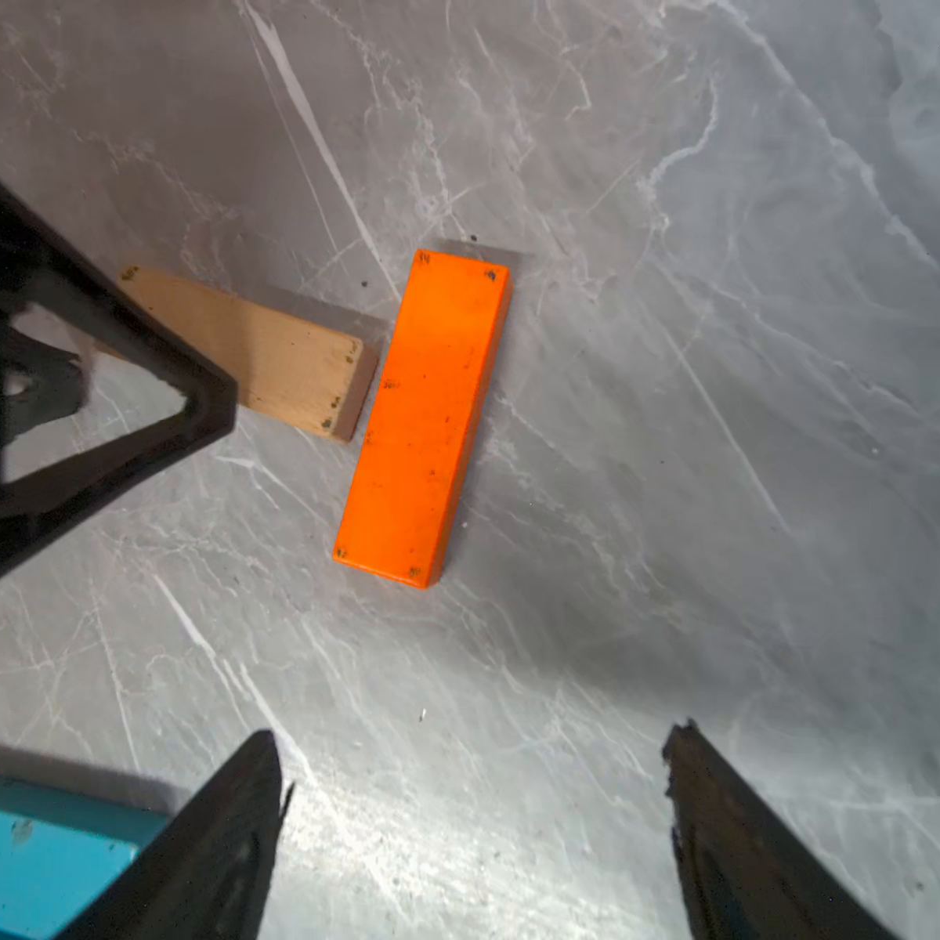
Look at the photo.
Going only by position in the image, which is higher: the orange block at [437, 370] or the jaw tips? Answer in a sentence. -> The orange block at [437, 370] is higher in the image.
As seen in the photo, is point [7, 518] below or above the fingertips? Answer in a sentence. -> In the photo, point [7, 518] is above the fingertips.
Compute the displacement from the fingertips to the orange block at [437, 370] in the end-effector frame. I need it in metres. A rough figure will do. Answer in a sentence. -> In the end effector's own frame, reaching the orange block at [437, 370] takes a move of 0.01 m to the left, 0.04 m up and 0.08 m forward.
